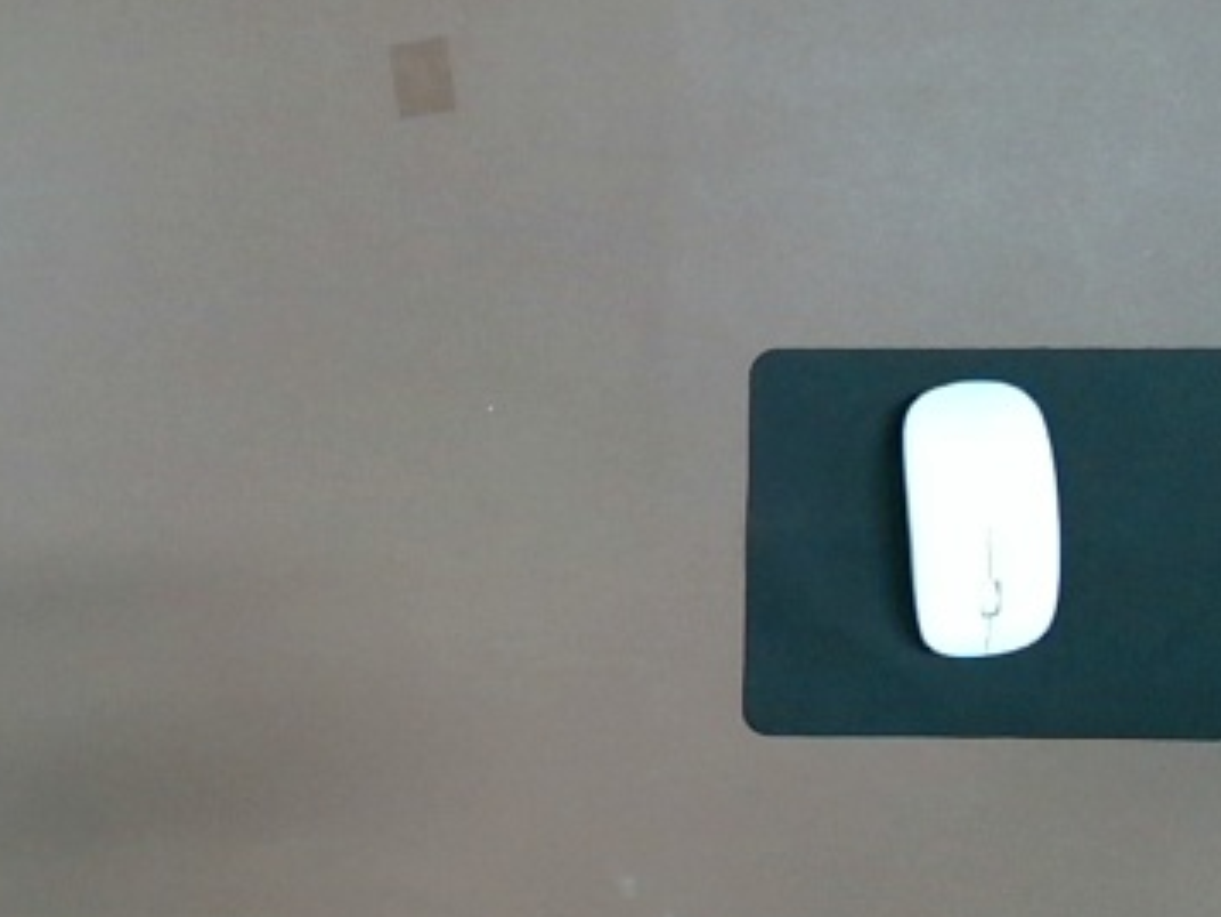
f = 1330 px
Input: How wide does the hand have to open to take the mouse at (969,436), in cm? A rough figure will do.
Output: 6cm.
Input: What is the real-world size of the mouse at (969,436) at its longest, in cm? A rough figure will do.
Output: 11cm.
